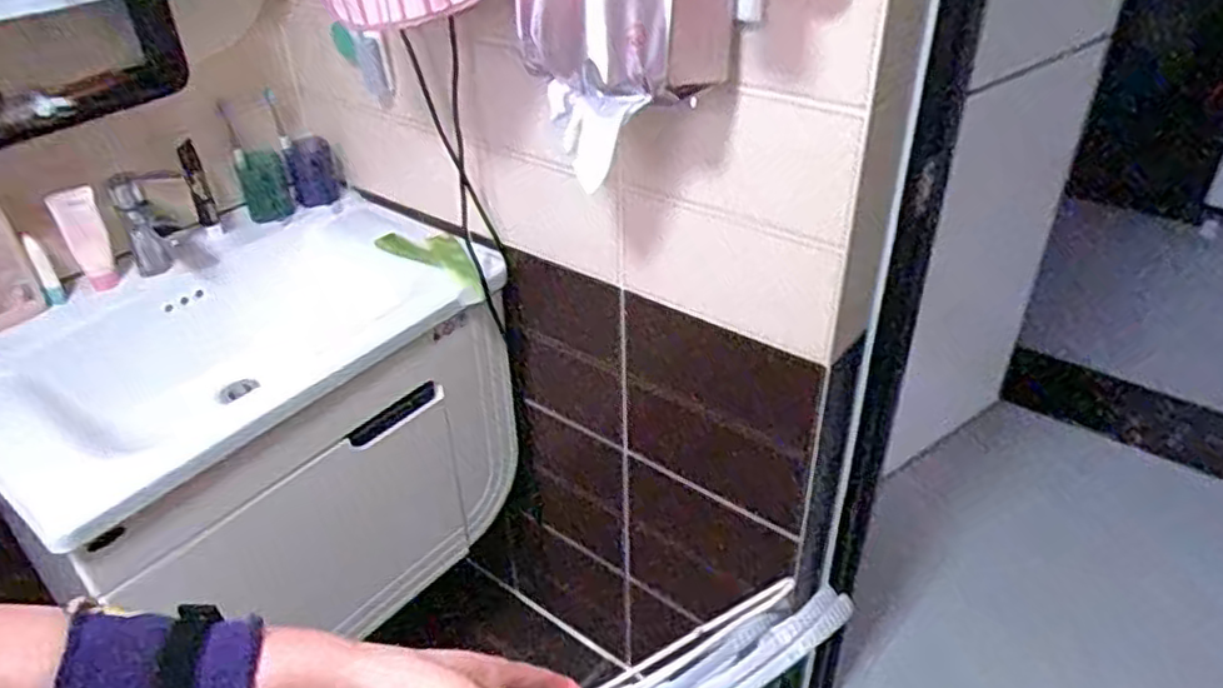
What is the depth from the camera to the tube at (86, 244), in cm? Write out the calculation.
Edge pixels: (66, 189), (107, 290)
Actual size across the line of sight ≈ 18.1 cm
Apparent size = √((107 − 66)² + (290 − 189)²) = 109 px
Focal length ≈ 850 px
Depth = focal length × actual size ÷ apparent size = 850 × 18.1 ÷ 109 = 141.1 cm
